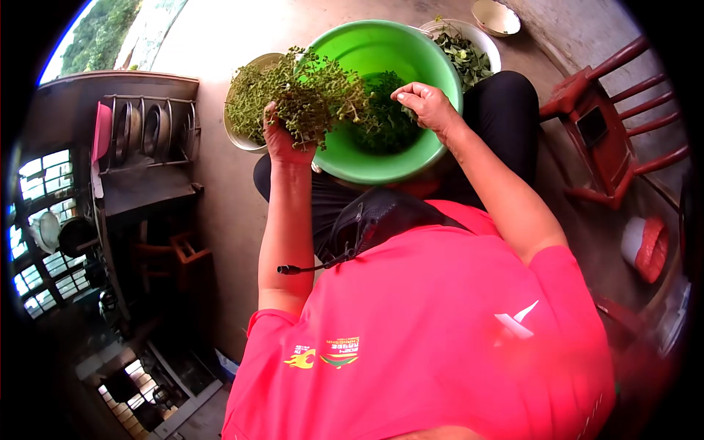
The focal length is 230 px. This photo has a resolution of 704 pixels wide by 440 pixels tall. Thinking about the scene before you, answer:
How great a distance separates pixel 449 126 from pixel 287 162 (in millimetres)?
249

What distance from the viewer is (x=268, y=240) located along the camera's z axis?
338 millimetres

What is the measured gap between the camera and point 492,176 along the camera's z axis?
10.49 inches

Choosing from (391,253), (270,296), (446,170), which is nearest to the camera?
(391,253)

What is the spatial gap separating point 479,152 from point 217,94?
139.5 centimetres

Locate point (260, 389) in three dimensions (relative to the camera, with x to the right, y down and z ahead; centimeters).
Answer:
(-8.7, 15.4, 15.3)

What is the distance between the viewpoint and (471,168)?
0.293 meters

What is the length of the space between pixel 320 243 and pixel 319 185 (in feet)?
0.421

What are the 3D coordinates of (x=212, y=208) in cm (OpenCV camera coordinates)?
(-81.1, -8.8, 109.8)

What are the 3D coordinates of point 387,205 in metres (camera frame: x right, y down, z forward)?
(0.047, -0.025, 0.309)

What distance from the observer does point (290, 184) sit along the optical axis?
1.076 ft

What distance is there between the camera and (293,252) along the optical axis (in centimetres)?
33.0

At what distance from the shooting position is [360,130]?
568 mm

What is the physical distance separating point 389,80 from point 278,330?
662 mm

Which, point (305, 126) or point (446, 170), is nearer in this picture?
point (305, 126)

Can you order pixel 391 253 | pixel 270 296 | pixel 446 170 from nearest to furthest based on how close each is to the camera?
1. pixel 391 253
2. pixel 270 296
3. pixel 446 170

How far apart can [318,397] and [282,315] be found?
0.144 m

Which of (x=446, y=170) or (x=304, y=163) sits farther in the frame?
(x=446, y=170)

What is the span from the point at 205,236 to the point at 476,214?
1395 mm

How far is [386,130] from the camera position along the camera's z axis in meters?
0.560

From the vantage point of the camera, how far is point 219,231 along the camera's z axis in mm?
1128

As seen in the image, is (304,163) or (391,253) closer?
(391,253)

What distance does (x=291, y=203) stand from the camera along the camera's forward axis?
12.96 inches
